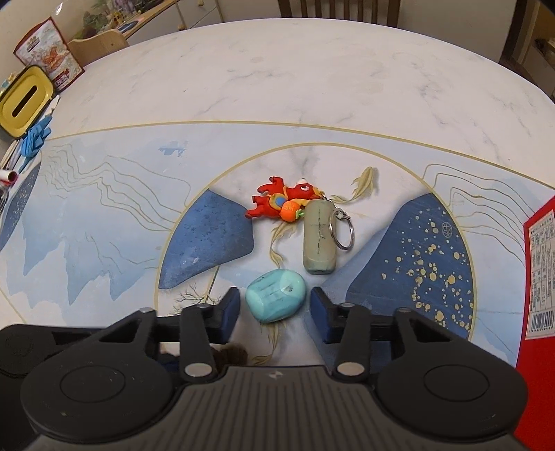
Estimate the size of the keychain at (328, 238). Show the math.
Actual span ≈ 5.0 cm
Opposite edges: (328, 273), (329, 200)
Span in the image = sqrt((329 - 328)^2 + (273 - 200)^2) = 73 px
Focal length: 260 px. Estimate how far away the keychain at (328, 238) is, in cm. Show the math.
Distance = focal length * actual span / span in the image = 260 * 5.0 / 73 = 17.8 cm
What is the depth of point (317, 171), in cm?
21.1
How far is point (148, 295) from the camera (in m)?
0.188
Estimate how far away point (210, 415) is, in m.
0.042
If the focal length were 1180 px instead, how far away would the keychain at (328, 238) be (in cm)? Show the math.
Distance = focal length * actual span / span in the image = 1180 * 5.0 / 73 = 80.8 cm
